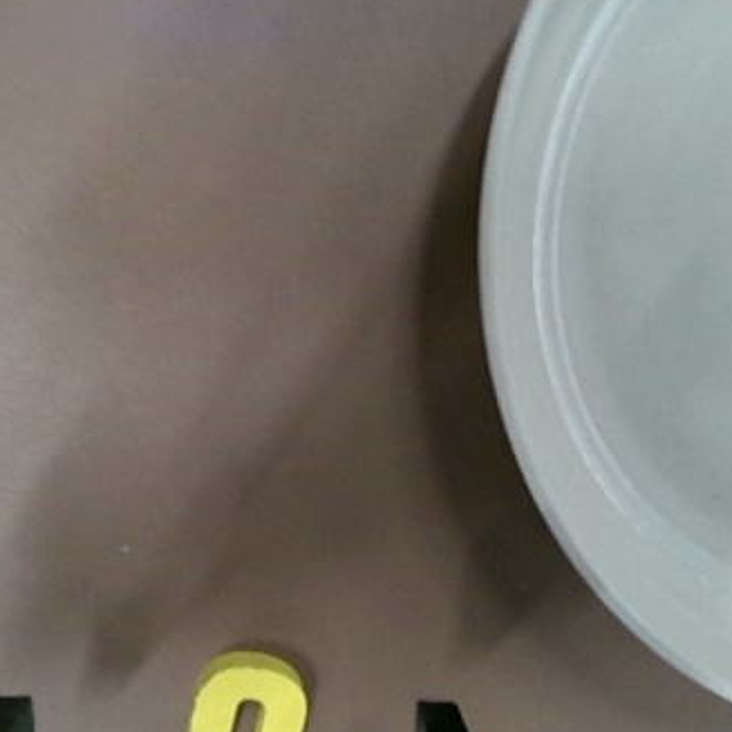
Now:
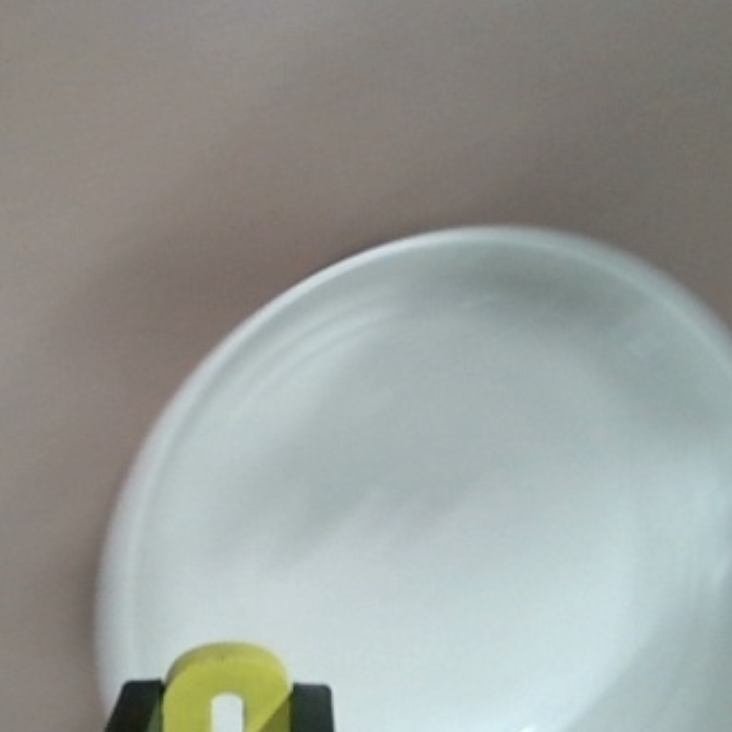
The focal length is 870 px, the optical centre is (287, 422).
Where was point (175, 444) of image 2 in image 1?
[532, 58]
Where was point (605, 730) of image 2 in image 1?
out of view
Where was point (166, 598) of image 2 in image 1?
[535, 306]
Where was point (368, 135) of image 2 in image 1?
out of view
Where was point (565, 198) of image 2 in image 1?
out of view
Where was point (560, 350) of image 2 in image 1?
out of view
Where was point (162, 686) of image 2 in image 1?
on the gripper
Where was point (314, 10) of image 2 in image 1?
out of view
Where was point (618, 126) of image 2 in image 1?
out of view
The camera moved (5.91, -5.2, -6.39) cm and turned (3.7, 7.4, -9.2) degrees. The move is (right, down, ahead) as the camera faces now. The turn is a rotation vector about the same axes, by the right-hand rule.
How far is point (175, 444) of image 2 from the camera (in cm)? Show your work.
Same point in image 1: (532, 58)
Lens distortion: small
Without the rotation = (532, 58) rotated by (-3.7, -7.4, 9.2) degrees = (458, 165)
Disparity in x = 458 − 175 = 283 px
Pixels from centre = 458 − 287 = 171 px
Depth = (focal length × move right − pixels from centre × move ahead) / disparity = (870 × 5.91 − 171 × (-6.39)) / 283 = (5141.7 − (-1092.69)) / 283 = 6234.39 / 283 = 22.0 cm
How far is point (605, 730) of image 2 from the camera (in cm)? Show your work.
Same point in image 1: out of view, so can't triangulate
Depth by eye ≈ 27.0 cm
